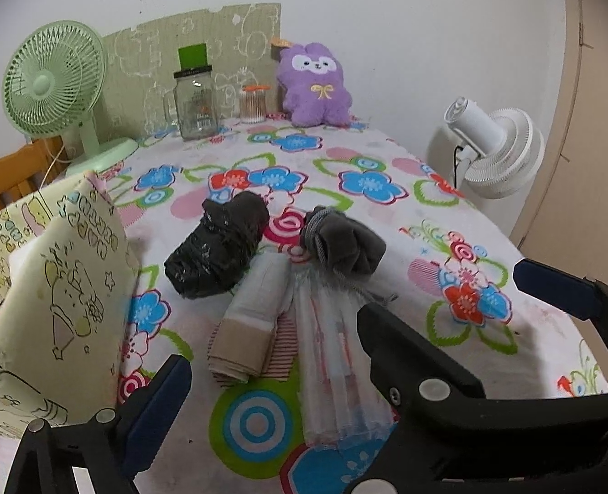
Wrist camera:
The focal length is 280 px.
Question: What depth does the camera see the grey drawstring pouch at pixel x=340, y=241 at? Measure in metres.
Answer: 0.175 metres

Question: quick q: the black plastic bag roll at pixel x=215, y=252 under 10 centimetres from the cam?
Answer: no

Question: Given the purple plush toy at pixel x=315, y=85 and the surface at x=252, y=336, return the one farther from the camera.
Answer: the purple plush toy at pixel x=315, y=85

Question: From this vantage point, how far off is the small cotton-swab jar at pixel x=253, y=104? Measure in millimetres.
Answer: 519 millimetres

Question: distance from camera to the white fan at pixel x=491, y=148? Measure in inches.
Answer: 22.6 inches

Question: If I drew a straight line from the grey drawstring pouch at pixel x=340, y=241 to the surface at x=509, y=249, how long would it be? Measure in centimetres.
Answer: 20.6 centimetres

